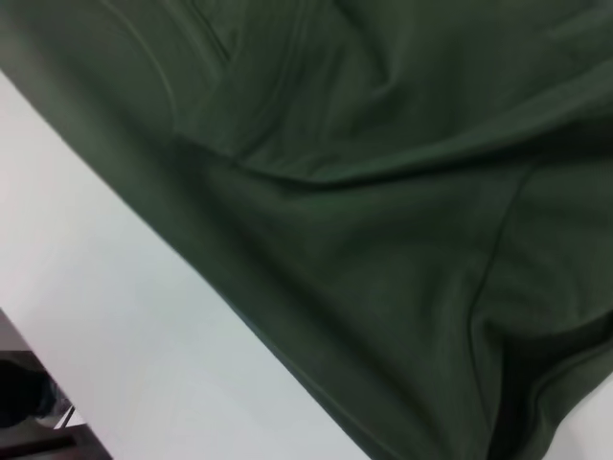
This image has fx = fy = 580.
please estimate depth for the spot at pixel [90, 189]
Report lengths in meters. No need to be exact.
approximately 0.29 m
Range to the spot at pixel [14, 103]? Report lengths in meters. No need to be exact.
approximately 0.32 m
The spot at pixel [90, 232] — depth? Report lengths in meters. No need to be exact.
approximately 0.29 m
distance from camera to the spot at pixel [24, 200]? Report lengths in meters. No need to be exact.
approximately 0.31 m
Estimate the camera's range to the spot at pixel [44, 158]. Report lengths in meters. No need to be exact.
approximately 0.31 m
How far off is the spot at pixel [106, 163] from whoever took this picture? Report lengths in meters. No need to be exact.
approximately 0.29 m
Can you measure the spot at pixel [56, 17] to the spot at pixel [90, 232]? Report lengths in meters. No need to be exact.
approximately 0.13 m
